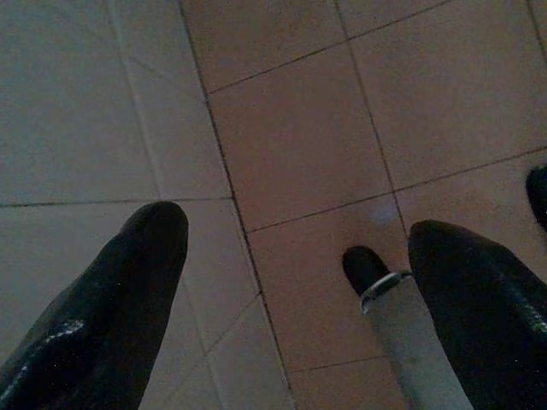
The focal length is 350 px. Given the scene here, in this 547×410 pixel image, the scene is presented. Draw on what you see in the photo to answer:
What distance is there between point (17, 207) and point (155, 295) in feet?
0.73

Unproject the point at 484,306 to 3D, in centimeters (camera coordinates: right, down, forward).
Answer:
(4.1, 2.0, 6.8)

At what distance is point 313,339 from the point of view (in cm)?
68.0

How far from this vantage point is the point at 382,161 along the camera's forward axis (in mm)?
631

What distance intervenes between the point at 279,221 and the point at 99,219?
15.92 inches

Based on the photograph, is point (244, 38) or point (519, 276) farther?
point (244, 38)

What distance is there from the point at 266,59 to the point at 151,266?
2.186 feet

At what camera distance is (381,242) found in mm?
647

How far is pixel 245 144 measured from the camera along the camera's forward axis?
688 mm

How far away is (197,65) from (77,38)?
0.36m

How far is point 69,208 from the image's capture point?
0.28 metres

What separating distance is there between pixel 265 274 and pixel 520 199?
0.47m

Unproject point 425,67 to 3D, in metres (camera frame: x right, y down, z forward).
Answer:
(0.261, -0.242, 0.612)

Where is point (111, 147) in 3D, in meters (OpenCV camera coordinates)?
(-0.171, -0.059, 0.360)

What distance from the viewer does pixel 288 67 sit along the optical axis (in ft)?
2.19

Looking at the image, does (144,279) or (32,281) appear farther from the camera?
(32,281)

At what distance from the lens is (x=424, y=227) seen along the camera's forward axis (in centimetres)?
9.5

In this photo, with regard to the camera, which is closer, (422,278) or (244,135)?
(422,278)

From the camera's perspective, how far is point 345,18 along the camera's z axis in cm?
64.2

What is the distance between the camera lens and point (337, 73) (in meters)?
0.65

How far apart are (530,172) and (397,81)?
27.0 cm

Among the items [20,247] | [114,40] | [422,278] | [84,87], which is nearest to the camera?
[422,278]

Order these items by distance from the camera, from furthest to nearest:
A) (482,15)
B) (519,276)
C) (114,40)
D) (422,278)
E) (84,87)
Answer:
(482,15)
(114,40)
(84,87)
(422,278)
(519,276)
